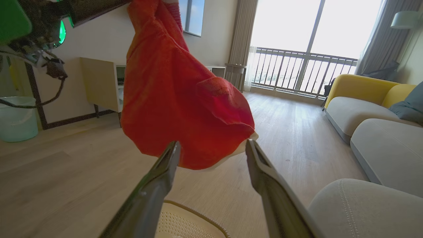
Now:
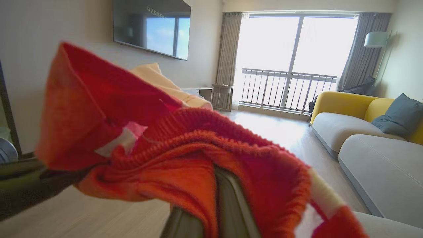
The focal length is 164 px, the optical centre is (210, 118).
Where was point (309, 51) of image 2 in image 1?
[330, 30]
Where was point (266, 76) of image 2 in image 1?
[282, 56]
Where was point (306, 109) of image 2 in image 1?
[321, 93]
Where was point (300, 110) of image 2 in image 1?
[315, 94]
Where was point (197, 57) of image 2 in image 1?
[210, 33]
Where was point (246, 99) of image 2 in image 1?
[259, 81]
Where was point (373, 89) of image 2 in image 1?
[395, 74]
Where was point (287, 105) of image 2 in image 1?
[302, 88]
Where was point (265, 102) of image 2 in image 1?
[278, 84]
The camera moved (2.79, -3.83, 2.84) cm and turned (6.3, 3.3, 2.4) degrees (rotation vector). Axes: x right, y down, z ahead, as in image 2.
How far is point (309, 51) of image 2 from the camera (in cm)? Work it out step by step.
Same point in image 1: (330, 30)
Lens distortion: small
Without the rotation = (330, 30) rotated by (-6.3, -3.3, -2.4) degrees = (308, 51)
Disparity in x = 308 - 309 = -1 px, too small to triangulate
Estimated depth ≈ 299.9 cm
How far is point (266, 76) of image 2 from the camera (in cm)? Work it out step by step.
Same point in image 1: (282, 56)
Lens distortion: small
Without the rotation = (282, 56) rotated by (-6.3, -3.3, -2.4) degrees = (267, 74)
Disparity in y = 74 - 76 = -2 px, too small to triangulate
Estimated depth ≈ 333.9 cm
